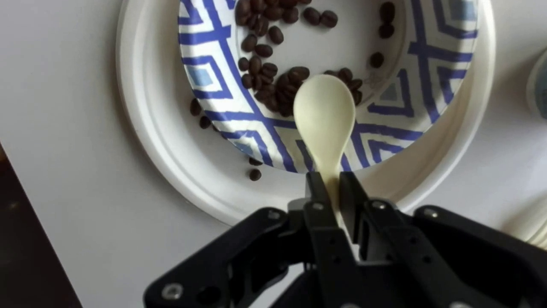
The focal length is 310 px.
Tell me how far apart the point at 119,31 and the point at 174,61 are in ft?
0.116

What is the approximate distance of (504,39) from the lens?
0.184 m

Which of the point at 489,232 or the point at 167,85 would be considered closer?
the point at 489,232

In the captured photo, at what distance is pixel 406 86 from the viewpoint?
7.17 inches

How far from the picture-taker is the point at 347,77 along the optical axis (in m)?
0.195

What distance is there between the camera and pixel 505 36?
0.184 meters

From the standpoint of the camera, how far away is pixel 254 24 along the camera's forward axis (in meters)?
0.187

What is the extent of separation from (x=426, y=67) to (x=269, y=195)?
0.143 m

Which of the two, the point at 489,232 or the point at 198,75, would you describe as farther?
the point at 198,75

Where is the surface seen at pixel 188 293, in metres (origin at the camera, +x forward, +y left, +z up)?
(0.083, 0.023, -0.036)

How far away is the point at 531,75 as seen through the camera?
18.9 cm

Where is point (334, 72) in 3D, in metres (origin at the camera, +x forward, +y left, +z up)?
(0.195, -0.037, 0.052)

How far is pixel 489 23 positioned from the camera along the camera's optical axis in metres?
0.172

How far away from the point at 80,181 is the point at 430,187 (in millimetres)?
271

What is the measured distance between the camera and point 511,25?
181mm

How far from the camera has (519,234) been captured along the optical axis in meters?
0.244

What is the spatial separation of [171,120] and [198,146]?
0.091 feet

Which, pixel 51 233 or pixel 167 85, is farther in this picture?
pixel 51 233

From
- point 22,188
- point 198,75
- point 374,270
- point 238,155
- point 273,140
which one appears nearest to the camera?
point 374,270

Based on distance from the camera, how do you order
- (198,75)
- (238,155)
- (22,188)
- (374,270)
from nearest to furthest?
(374,270) → (198,75) → (238,155) → (22,188)

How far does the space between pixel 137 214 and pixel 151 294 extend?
21.4 centimetres

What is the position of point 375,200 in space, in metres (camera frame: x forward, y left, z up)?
(0.130, -0.042, -0.018)

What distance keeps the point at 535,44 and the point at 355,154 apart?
0.123 meters
